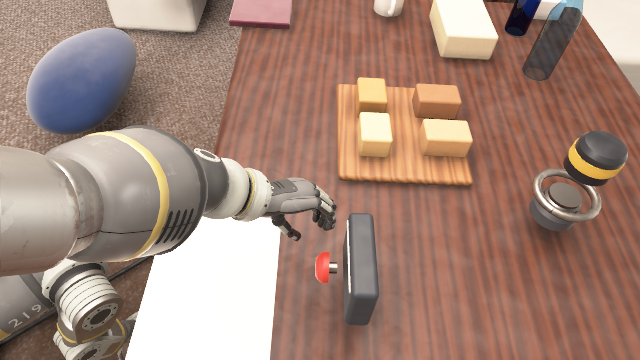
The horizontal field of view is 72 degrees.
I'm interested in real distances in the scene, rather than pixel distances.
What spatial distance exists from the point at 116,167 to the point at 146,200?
32 mm

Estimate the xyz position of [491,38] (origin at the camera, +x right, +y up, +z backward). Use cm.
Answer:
(41.7, 34.4, -106.4)

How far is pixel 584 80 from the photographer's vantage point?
1.086m

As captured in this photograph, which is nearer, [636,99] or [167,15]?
[636,99]

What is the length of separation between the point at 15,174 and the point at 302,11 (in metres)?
1.084

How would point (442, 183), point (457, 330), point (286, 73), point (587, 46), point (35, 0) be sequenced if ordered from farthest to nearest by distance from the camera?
point (35, 0), point (587, 46), point (286, 73), point (442, 183), point (457, 330)

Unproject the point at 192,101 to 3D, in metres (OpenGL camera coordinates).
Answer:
(-0.590, 0.363, -2.025)

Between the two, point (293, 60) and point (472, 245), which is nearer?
point (472, 245)

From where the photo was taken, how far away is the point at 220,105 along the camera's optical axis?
2.018m

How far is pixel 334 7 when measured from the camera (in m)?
1.240

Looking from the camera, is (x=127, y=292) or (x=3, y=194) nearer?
(x=3, y=194)

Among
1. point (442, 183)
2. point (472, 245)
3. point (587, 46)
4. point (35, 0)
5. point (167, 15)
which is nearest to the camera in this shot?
point (472, 245)

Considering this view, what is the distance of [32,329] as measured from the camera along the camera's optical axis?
4.365ft

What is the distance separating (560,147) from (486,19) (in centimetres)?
39.4

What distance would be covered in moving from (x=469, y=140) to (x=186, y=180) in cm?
61.4

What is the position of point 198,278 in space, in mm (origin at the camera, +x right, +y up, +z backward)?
(-191, -155, -689)

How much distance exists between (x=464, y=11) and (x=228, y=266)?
88.4cm

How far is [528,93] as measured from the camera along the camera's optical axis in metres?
1.040

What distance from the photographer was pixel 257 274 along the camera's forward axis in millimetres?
699

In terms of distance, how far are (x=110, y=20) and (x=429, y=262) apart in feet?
7.777

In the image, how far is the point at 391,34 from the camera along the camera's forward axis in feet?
3.834

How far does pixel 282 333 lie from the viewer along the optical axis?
644mm

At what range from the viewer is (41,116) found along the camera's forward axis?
151.9cm
